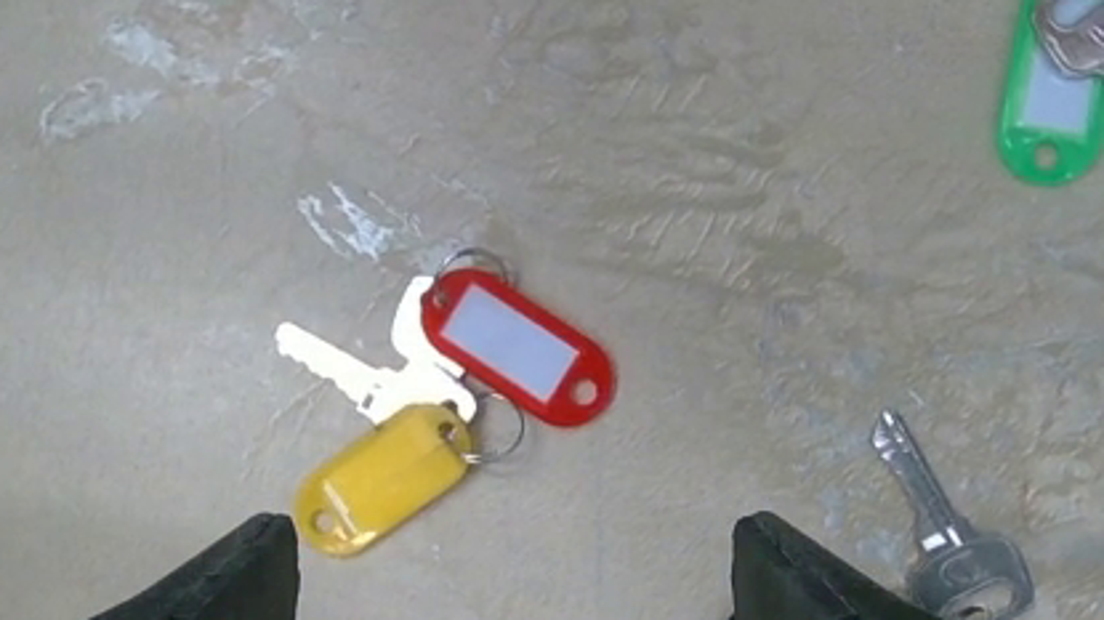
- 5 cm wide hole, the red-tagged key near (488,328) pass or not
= yes
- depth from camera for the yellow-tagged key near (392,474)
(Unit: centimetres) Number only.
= 24.6
